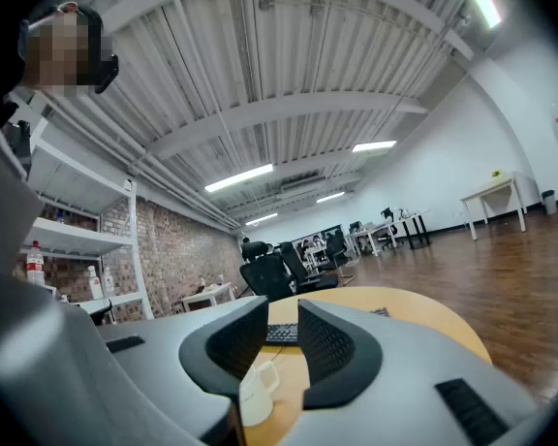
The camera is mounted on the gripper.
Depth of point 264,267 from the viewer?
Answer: 1.46 m or so.
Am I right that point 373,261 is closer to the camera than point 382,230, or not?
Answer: yep
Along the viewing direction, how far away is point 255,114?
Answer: 1.62 m from the camera.
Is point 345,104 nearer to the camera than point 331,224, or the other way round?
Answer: point 345,104
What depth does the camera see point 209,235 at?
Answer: Somewhere near 3.70 m.
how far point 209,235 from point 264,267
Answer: Approximately 2.80 m.
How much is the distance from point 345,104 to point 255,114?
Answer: Close to 1.30 m.
